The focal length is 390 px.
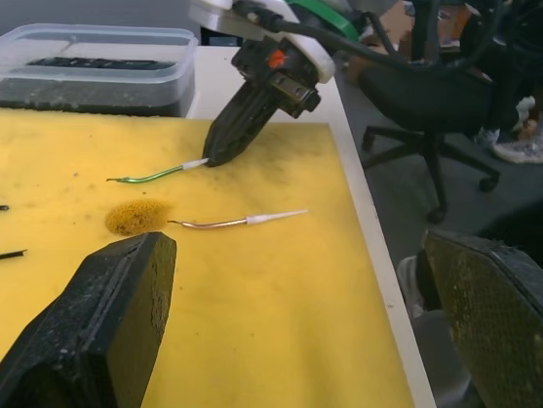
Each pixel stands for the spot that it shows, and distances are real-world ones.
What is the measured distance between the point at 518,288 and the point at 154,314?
2.74 inches

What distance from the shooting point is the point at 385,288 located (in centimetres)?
22.2

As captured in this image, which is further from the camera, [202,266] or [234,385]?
[202,266]

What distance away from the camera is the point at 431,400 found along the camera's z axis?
0.171 meters

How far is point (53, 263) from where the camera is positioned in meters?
0.227

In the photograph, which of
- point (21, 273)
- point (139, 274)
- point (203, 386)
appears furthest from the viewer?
point (21, 273)

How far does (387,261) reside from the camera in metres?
0.240

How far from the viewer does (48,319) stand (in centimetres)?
6.0

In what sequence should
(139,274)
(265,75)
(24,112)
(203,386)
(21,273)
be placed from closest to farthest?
(139,274) → (203,386) → (21,273) → (265,75) → (24,112)

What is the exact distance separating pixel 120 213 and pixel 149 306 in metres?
0.205

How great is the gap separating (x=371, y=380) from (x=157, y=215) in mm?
168

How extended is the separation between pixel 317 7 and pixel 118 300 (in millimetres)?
265

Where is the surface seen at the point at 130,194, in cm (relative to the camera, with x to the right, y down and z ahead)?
(-10.4, -0.7, 28.0)

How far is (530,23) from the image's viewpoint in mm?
287

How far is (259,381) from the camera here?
17.5 centimetres

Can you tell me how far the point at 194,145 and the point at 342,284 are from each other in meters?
0.181

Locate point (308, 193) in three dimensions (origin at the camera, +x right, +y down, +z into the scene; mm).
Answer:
(27, -7, 289)

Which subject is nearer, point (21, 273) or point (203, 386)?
point (203, 386)

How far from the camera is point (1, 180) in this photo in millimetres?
290

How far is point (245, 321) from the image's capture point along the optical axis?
199mm

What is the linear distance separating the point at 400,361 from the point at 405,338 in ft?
0.046

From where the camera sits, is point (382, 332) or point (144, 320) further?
point (382, 332)

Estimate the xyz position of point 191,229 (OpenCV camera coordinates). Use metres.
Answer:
(-0.053, 0.017, 0.253)
